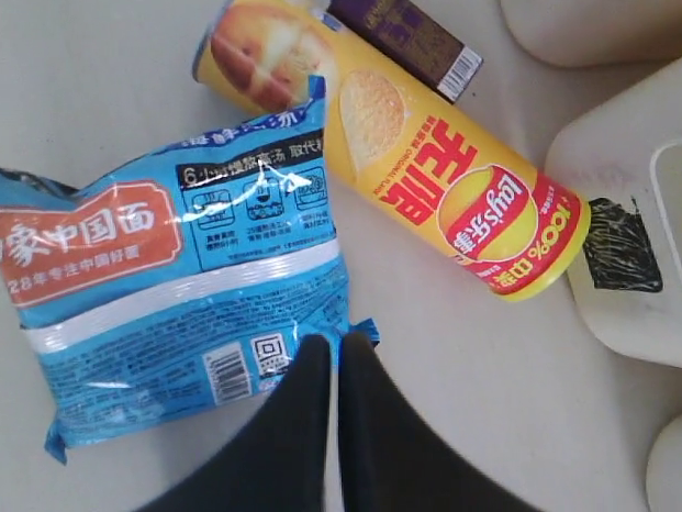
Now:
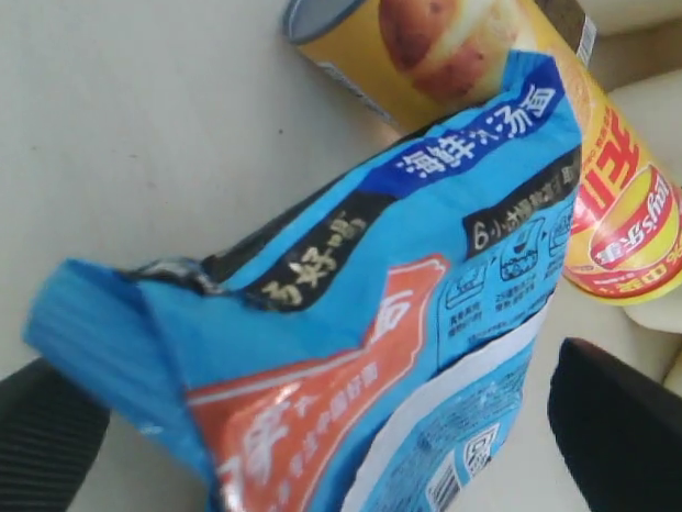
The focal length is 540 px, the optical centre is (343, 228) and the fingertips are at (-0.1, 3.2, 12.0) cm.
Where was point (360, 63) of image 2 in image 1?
[220, 88]
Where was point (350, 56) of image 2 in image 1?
[214, 84]
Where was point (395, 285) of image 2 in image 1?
[127, 196]
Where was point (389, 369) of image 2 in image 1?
[150, 255]
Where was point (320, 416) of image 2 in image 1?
[83, 260]
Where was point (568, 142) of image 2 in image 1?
[307, 130]
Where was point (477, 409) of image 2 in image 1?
[250, 313]
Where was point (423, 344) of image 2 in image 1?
[182, 247]
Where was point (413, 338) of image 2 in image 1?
[171, 241]
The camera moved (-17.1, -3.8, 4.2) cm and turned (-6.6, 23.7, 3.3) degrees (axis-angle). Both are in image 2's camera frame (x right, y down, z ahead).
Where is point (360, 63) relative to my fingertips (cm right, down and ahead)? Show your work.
Match in image 1: (220, 88)
Lens distortion: small
With the camera's turn undone = (220, 88) rotated by (6.6, -23.7, -3.3) degrees = (-83, -5)
Parallax in x = -83 - 360 = -443 px
Pixels from centre = -83 - 343 = -426 px
Depth = (focal length * move right - pixels from centre * move ahead) / parallax = (540 * (-17.1) - (-426) * 4.2) / (-443) = (-9234 - (-1789.2)) / (-443) = -7444.8 / (-443) = 16.8 cm
Right of the camera = (x - centre x) * depth / focal length = (360 - 343) * 16.8 / 540 = 0.5 cm
Down from the camera = (y - centre y) * depth / focal length = (63 - 228) * 16.8 / 540 = -5.1 cm
Offset = (right, down, depth) - fingertips = (0.5, -5.1, 16.8) - (-0.1, 3.2, 12.0) = (0.6, -8.3, 4.8) cm
Between the fingers? no
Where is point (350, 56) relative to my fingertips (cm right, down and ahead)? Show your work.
Match in image 1: (214, 84)
Lens distortion: small
With the camera's turn undone = (214, 84) rotated by (6.6, -23.7, -3.3) degrees = (-93, -11)
Parallax in x = -93 - 350 = -443 px
Pixels from centre = -93 - 343 = -436 px
Depth = (focal length * move right - pixels from centre * move ahead) / parallax = (540 * (-17.1) - (-436) * 4.2) / (-443) = (-9234 - (-1831.2)) / (-443) = -7402.8 / (-443) = 16.7 cm
Right of the camera = (x - centre x) * depth / focal length = (350 - 343) * 16.7 / 540 = 0.2 cm
Down from the camera = (y - centre y) * depth / focal length = (56 - 228) * 16.7 / 540 = -5.3 cm
Offset = (right, down, depth) - fingertips = (0.2, -5.3, 16.7) - (-0.1, 3.2, 12.0) = (0.3, -8.5, 4.7) cm
Between the fingers? no
